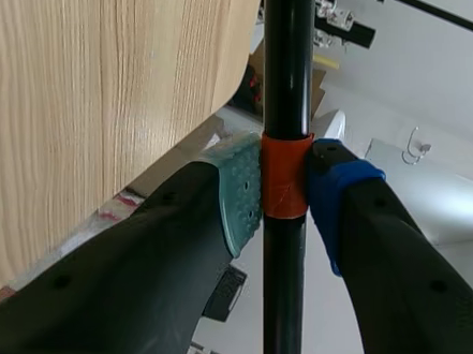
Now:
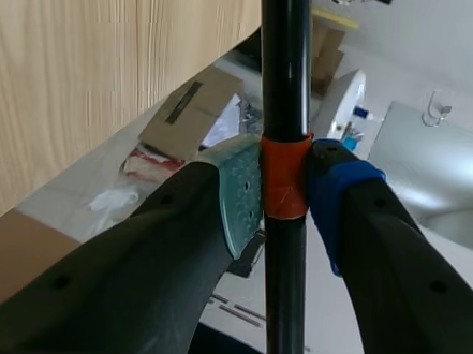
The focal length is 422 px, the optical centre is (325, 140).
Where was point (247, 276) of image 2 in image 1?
[224, 319]
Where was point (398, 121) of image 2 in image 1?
[378, 159]
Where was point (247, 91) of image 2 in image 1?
[227, 128]
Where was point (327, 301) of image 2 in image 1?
[308, 345]
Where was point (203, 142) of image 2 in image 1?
hidden
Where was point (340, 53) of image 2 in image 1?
[321, 91]
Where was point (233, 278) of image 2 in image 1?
[209, 323]
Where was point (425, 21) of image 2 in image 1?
[403, 63]
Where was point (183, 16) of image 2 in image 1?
[152, 104]
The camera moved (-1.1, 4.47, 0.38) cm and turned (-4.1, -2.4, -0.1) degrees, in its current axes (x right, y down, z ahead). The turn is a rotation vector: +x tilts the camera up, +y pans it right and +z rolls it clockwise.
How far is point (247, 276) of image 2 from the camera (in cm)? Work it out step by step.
Match in image 1: (224, 319)
Lens distortion: small
Corrected for the turn = (224, 319) rotated by (4.1, 2.4, 0.1) degrees = (245, 283)
Parallax in y = 283 - 276 = 7 px, too small to triangulate
Estimated depth: about 214.5 cm
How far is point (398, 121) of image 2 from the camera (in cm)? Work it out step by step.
Match in image 1: (378, 159)
Lens distortion: small
Corrected for the turn = (378, 159) rotated by (4.1, 2.4, 0.1) degrees = (396, 129)
Parallax in y = 129 - 121 = 8 px, too small to triangulate
Estimated depth: about 241.7 cm
